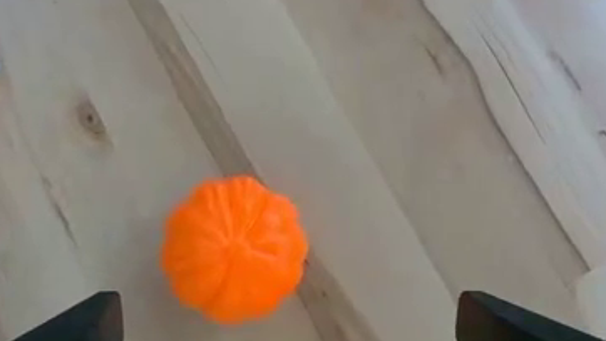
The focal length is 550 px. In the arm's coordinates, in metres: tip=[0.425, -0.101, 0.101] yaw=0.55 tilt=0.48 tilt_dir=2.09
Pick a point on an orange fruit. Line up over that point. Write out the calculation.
Orange fruit: pixel (233, 249)
Spot straight below the gripper: (282, 303)
Error right in the image ≈ -0.016 m
Error up in the image ≈ 0.017 m
Image right, in the arm's axes = (cos(yaw), sin(yaw)) = (cos(0.55), sin(0.55)) = (0.853, 0.523)
Image up, in the arm's axes = (-sin(yaw), cos(yaw)) = (-0.523, 0.853)
Move = error right × image right + error up × image up = -0.016 × (0.853, 0.523) + 0.017 × (-0.523, 0.853) = (-0.023, 0.006) m
Target = tip + move = (0.425, -0.101) + (-0.023, 0.006) = (0.402, -0.095) m
Length of the move = √((-0.023)² + 0.006²) = 0.024 m
Lined up to begin with (within 0.02 m)? 0.024 ≥ 0.02, so no
